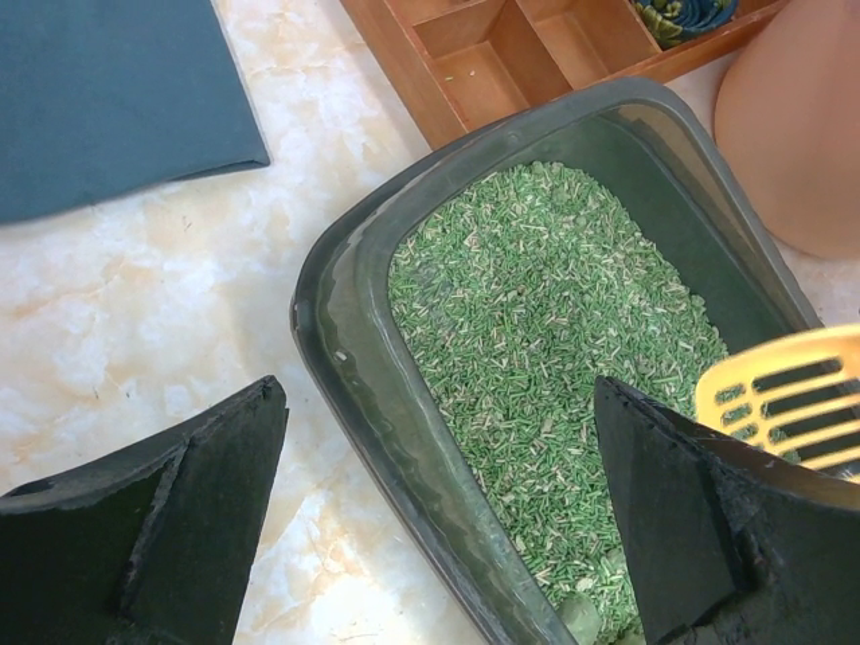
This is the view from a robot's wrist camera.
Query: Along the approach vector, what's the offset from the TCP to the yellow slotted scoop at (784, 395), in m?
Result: Around 0.031 metres to go.
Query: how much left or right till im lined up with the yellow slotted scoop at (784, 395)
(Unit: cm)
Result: 13.7 centimetres to the right, approximately.
